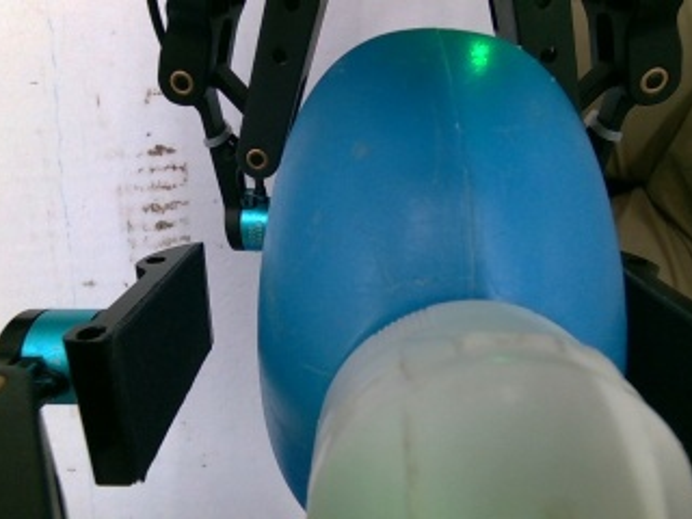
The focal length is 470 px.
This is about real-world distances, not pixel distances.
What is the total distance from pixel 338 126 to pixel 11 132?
1.002ft

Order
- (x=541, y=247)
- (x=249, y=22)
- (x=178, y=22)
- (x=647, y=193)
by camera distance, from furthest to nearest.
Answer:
(x=647, y=193)
(x=249, y=22)
(x=178, y=22)
(x=541, y=247)

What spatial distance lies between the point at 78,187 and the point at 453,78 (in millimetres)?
288

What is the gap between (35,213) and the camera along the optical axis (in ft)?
0.947

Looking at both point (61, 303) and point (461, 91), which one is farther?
point (61, 303)

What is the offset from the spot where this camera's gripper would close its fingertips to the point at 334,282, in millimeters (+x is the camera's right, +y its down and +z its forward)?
(-11, -5, -55)

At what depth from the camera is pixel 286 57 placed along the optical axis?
0.099 m

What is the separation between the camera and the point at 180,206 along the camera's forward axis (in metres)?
0.288

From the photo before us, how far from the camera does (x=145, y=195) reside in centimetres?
28.8

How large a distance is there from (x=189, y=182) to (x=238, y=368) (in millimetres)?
121

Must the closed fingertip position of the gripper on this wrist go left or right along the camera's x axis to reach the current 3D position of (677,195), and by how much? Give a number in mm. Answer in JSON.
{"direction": "right", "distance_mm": 282}

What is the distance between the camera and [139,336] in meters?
0.078

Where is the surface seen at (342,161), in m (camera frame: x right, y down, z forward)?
(0.000, -0.013, 0.061)

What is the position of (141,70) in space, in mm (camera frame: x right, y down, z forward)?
(-122, -113, 280)

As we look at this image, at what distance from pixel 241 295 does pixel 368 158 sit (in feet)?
0.810

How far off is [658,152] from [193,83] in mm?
458

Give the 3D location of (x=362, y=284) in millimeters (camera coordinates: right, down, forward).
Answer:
(2, 3, 58)

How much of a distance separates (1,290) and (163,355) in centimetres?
27.7

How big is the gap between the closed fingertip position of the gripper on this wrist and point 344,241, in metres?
0.056

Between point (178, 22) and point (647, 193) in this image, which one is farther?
point (647, 193)

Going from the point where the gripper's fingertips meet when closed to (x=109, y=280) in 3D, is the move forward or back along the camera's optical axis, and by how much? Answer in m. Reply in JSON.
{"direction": "forward", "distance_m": 0.180}

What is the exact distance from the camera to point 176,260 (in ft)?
0.325

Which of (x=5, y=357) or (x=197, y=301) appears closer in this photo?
(x=5, y=357)

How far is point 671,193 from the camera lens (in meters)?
0.415

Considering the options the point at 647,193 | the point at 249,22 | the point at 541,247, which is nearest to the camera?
the point at 541,247

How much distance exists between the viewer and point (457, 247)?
0.056m

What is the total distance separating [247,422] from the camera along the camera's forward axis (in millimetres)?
303
